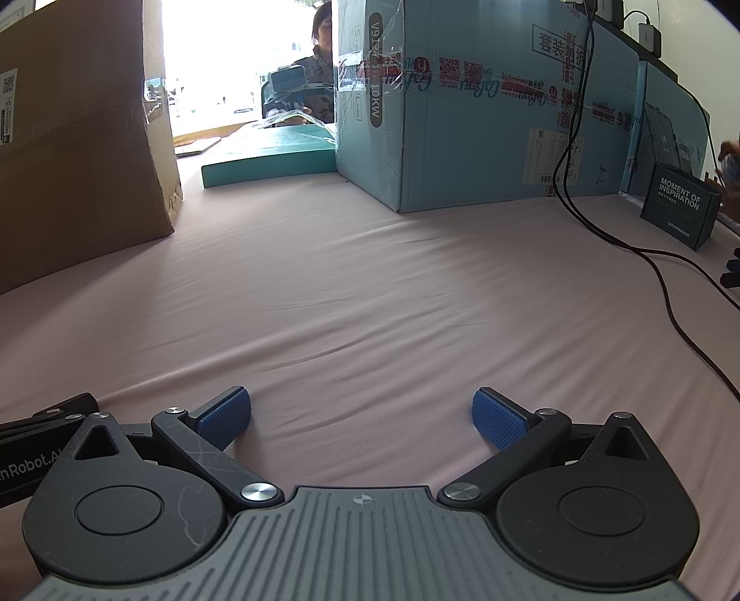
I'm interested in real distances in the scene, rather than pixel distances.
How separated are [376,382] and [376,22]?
306 millimetres

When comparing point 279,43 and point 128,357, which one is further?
point 279,43

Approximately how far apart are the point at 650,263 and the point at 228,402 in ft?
1.304

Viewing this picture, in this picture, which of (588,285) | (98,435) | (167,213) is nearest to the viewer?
(98,435)

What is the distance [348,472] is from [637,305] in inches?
9.88

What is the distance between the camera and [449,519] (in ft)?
0.166

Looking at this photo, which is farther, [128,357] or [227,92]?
[227,92]

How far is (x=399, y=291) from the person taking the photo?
22.3 centimetres

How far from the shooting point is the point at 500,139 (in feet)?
1.049

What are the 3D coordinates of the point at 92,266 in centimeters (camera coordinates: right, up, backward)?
(-26.2, 4.2, -25.9)

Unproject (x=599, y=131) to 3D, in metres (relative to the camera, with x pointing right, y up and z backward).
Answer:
(0.352, 0.265, -0.372)

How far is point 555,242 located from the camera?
0.290 metres

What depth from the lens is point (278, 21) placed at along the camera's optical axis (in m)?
2.394

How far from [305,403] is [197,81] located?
352.8cm

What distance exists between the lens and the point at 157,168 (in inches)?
10.39

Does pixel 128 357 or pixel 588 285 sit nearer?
pixel 128 357

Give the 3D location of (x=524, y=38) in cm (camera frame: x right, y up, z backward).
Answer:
(17.4, 29.2, -25.3)

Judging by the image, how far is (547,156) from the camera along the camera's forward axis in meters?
0.359

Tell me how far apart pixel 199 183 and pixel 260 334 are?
1.199 feet

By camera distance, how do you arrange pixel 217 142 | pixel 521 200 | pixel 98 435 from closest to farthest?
pixel 98 435 < pixel 521 200 < pixel 217 142

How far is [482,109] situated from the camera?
0.954 ft

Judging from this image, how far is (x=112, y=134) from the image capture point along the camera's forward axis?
21.4cm

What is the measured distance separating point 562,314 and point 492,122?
0.223m
